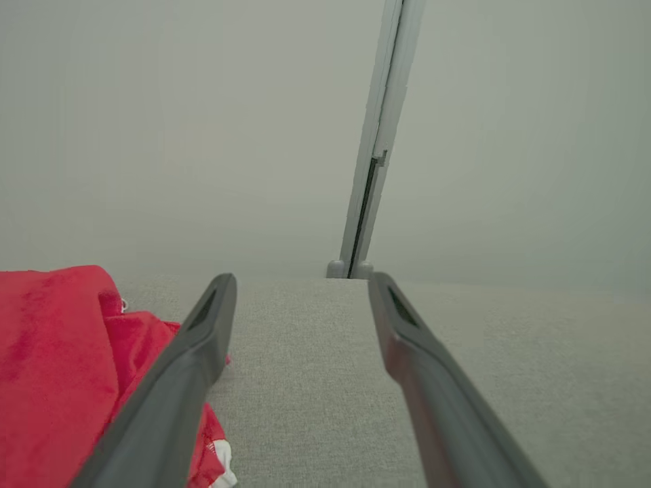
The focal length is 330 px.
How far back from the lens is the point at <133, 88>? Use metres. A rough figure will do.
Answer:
About 0.57 metres
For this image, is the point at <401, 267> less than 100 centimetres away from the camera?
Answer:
Yes
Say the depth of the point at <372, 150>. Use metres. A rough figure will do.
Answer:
About 0.70 metres
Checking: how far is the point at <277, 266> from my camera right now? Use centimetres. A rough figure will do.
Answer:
About 77 centimetres
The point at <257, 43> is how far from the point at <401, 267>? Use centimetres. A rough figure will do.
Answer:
About 57 centimetres
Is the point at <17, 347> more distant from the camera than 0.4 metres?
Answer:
No
